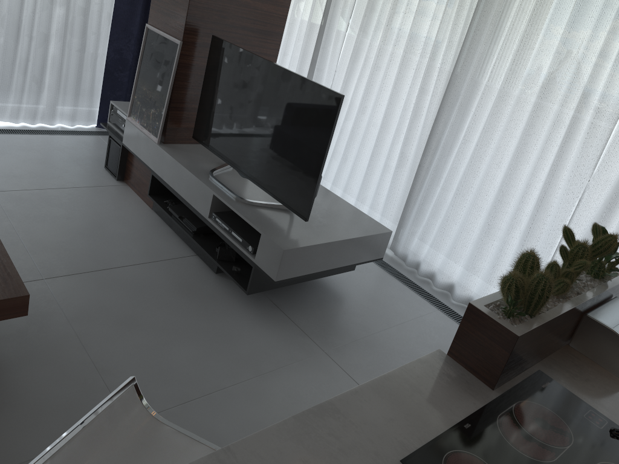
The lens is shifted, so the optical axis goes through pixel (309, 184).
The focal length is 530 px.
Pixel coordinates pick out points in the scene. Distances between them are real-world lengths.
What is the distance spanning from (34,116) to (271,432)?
424 cm

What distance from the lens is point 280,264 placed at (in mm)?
2698

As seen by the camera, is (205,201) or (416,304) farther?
(416,304)

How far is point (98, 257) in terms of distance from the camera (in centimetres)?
308

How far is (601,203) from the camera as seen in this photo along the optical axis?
3041 millimetres

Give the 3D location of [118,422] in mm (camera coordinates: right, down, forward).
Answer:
(-461, 575, 1287)

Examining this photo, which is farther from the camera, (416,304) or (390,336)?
(416,304)

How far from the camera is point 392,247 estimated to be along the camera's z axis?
4106mm

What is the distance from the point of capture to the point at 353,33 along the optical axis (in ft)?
14.2

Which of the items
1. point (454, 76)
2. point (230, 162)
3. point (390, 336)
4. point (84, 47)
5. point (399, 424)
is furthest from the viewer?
point (84, 47)

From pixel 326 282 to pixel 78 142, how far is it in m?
2.57

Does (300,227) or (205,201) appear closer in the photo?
(300,227)

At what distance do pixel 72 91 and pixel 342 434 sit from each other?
4.34 metres

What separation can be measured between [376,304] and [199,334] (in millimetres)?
1218

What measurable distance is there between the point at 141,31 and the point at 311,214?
113 inches

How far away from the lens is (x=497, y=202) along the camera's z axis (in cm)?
342

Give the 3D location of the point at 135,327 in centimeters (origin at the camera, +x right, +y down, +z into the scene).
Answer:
(-85, 70, 261)

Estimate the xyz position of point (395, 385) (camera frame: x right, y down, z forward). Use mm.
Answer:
(244, 575, 1524)

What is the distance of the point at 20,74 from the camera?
14.6ft

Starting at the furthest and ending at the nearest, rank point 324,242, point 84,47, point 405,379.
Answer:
point 84,47 → point 324,242 → point 405,379

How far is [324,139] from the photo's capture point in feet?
8.91

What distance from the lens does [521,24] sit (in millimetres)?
3327

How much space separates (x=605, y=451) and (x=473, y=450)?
0.44m
